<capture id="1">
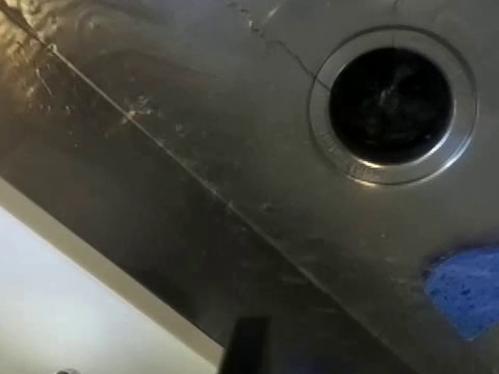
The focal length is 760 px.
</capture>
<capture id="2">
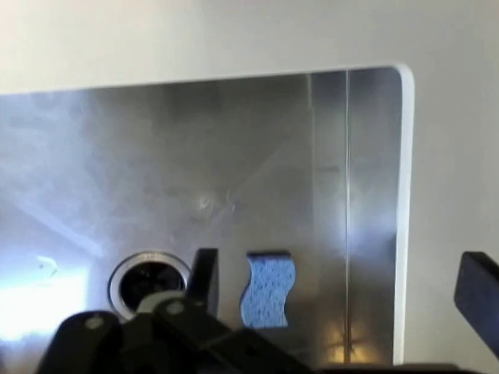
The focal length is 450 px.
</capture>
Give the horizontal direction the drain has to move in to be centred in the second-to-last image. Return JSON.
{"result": "left"}
